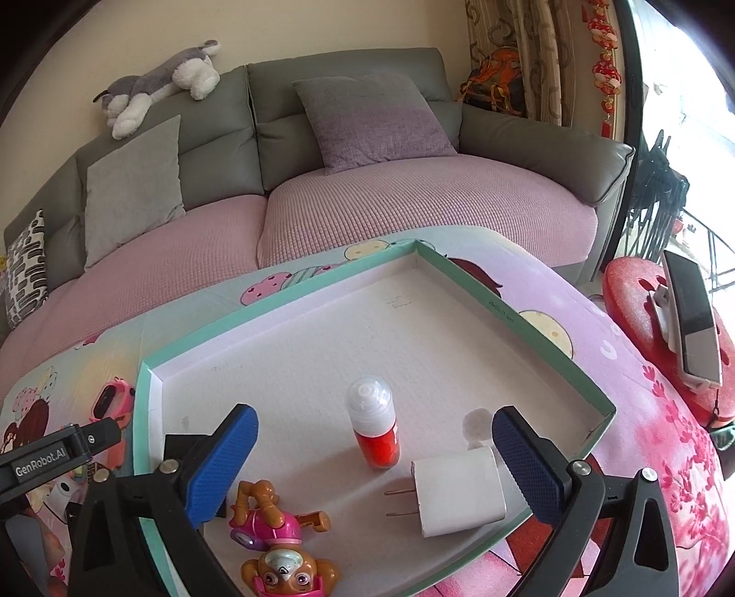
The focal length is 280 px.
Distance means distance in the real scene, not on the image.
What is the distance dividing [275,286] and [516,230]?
43.5cm

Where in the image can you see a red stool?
[643,331]

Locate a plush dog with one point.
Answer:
[161,85]

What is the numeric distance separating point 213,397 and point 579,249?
0.783 meters

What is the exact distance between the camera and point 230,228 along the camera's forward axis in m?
0.501

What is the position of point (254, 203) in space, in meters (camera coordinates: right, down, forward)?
(-0.332, -0.341, 0.692)

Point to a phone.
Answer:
(692,317)

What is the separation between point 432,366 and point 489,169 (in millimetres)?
638

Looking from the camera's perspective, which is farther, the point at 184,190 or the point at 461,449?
the point at 184,190

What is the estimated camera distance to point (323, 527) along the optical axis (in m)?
0.116

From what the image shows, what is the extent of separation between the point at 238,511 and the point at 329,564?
0.182 feet

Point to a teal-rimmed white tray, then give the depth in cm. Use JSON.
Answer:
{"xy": [540, 346], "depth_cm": 17.3}

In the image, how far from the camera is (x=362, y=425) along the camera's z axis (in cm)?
10.8

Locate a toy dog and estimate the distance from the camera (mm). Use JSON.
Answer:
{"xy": [276, 537], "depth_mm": 105}

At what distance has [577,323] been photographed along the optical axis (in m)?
0.207

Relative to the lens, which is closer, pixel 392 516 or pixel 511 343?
pixel 392 516

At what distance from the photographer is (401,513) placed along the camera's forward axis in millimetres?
130

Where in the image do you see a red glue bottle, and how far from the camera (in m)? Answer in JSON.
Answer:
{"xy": [375, 427], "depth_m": 0.108}

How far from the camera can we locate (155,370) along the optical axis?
0.664ft

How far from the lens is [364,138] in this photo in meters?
0.641

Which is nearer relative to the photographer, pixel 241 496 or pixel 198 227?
pixel 241 496

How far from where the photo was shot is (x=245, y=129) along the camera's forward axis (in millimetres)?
710

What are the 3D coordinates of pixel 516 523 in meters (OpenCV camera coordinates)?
(0.072, 0.100, 0.102)
